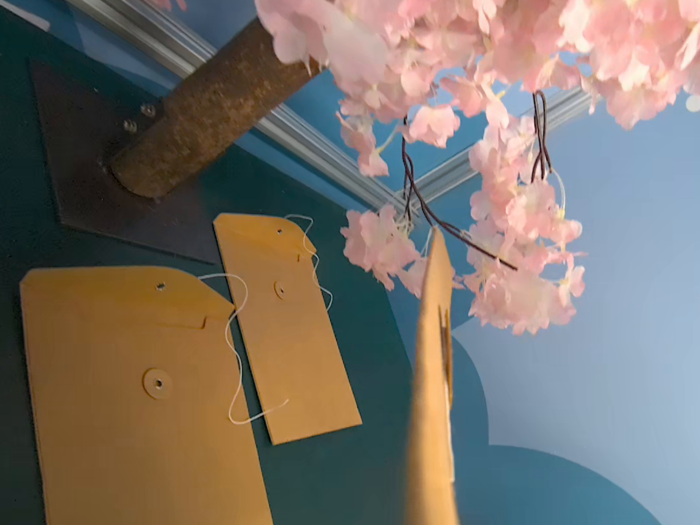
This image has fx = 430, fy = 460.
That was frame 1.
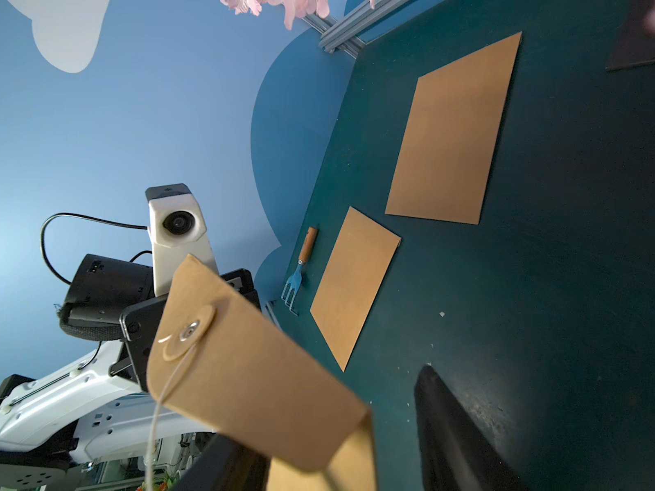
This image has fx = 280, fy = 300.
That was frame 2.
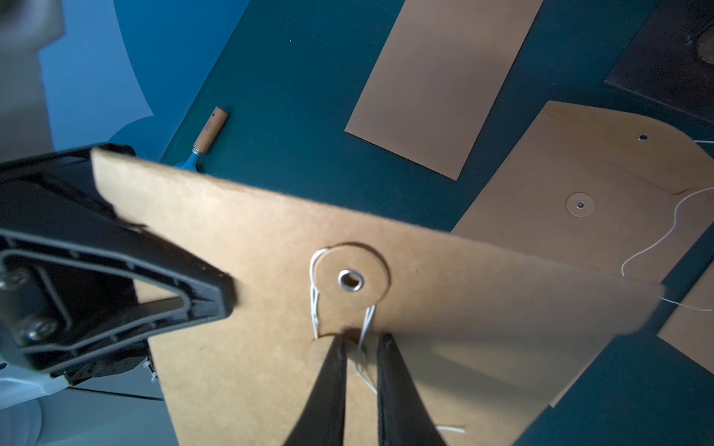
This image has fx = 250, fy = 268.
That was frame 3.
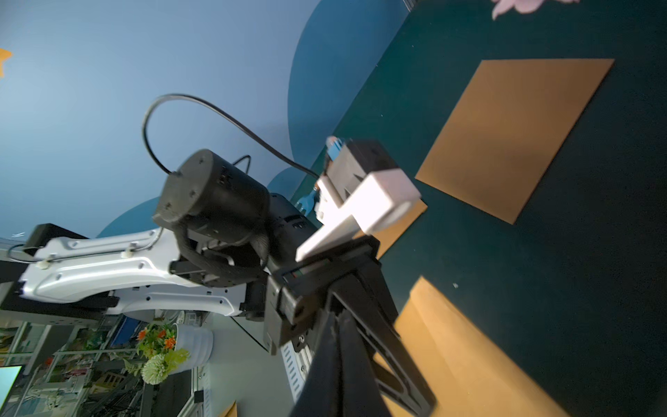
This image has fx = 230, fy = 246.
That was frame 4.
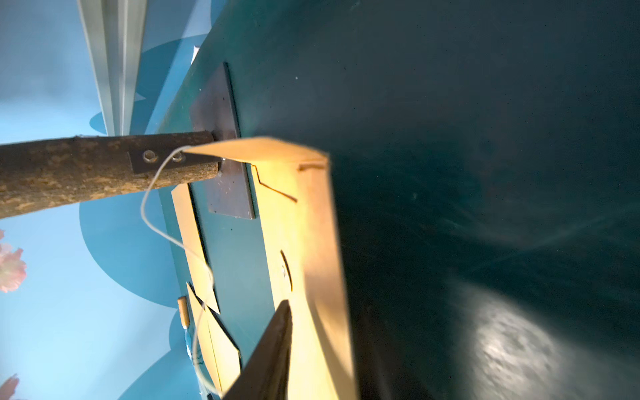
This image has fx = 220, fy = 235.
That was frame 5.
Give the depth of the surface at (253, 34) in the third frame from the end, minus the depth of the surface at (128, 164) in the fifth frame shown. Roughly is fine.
29 centimetres

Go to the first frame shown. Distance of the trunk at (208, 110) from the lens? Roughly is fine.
37 centimetres

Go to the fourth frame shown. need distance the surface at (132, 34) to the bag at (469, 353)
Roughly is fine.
69 centimetres

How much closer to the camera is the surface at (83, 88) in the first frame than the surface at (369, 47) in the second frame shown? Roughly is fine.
24 centimetres

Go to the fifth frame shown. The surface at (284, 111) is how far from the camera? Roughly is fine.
16 centimetres

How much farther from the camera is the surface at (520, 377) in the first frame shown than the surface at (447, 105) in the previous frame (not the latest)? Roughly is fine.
26 centimetres

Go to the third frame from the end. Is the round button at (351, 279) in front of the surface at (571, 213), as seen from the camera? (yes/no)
Yes

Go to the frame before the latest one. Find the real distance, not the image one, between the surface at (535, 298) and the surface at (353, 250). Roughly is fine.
26 centimetres

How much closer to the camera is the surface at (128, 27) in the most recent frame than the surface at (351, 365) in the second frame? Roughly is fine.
32 centimetres

